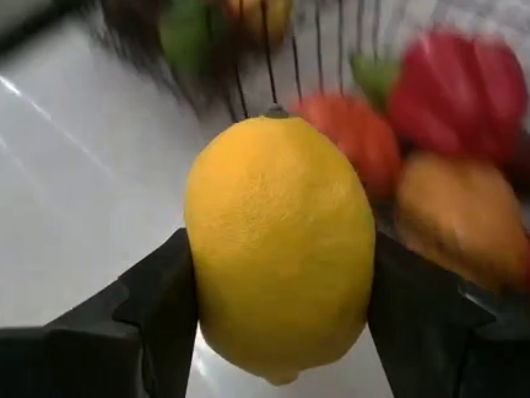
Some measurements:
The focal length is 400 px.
1. How wide is the lemon at pixel column 279, row 247 from the gripper's point of view?
Options: 4.1 cm | 2.3 cm
4.1 cm
2. What would the lemon at pixel column 279, row 247 measure tip to tip?
Options: 6.0 cm | 9.0 cm | 13.7 cm
6.0 cm
